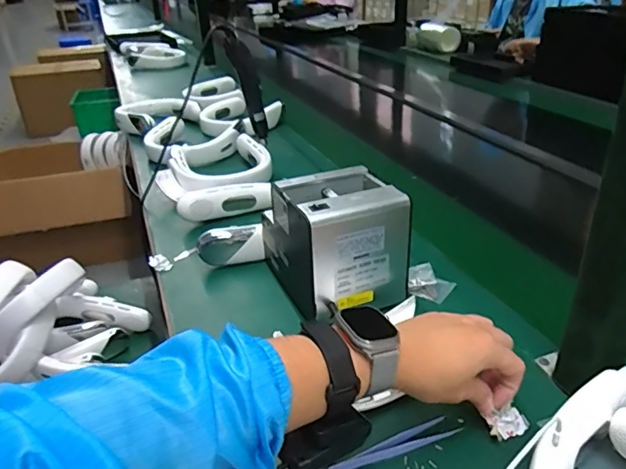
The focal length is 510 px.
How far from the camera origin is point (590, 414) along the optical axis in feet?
1.352

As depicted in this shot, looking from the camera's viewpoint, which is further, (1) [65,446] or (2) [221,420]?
(2) [221,420]

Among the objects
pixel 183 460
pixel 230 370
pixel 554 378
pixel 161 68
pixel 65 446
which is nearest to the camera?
pixel 65 446

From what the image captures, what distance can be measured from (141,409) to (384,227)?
36.1 cm

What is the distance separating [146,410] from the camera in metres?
0.277

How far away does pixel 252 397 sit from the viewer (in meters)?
0.312

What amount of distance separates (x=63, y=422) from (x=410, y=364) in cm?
24.1

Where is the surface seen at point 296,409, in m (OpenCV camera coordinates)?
(-0.011, 0.117, 0.341)

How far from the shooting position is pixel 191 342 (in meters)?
0.317

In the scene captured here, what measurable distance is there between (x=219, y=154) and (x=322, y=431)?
895 millimetres

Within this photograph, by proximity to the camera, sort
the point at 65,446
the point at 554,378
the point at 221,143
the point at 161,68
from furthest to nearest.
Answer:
the point at 161,68, the point at 221,143, the point at 554,378, the point at 65,446

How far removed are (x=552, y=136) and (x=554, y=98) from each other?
0.493 ft

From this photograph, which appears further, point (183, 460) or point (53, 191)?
point (53, 191)

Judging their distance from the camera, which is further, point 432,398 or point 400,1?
point 400,1

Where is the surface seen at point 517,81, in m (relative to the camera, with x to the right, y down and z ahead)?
(0.746, -0.557, 1.842)

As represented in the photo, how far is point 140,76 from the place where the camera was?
217.5 centimetres

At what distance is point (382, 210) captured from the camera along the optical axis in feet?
1.859

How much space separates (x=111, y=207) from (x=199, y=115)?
948mm

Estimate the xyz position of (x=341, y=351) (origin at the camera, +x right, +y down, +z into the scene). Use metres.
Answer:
(0.020, 0.083, 0.363)

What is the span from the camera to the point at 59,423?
0.253 metres

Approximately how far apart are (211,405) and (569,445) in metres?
0.286

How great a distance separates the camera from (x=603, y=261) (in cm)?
42.6

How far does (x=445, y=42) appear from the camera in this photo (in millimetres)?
2402
